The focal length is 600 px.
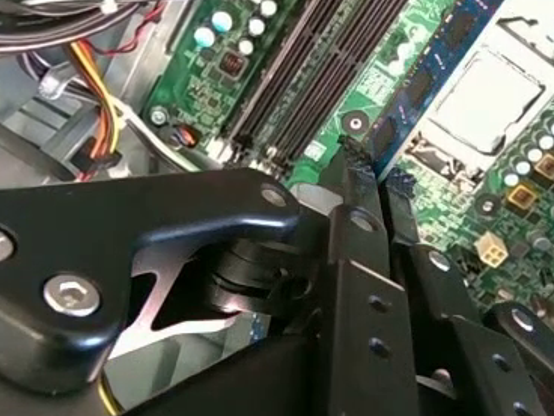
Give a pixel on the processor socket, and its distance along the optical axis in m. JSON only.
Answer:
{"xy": [487, 101], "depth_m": 0.242}

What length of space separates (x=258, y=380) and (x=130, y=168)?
22.7cm

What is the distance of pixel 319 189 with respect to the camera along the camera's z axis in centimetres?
13.7

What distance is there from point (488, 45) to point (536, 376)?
16.1 cm

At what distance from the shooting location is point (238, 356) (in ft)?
0.26

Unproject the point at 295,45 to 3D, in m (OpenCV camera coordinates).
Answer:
(0.008, -0.063, 0.236)

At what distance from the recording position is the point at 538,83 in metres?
0.24

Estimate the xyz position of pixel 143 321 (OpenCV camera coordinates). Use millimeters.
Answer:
(-21, 18, 96)

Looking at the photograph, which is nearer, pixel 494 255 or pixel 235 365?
pixel 235 365

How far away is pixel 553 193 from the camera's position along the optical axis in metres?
0.27

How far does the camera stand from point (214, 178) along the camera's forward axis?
111 millimetres

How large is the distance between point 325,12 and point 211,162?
8.4 cm

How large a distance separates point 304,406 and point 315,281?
3.3 cm

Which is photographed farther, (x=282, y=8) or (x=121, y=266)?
(x=282, y=8)

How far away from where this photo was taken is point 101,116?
24.2 cm

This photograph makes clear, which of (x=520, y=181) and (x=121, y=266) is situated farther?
(x=520, y=181)

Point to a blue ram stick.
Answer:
[464, 20]

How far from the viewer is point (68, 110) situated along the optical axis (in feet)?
0.89

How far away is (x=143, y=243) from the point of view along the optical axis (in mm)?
88
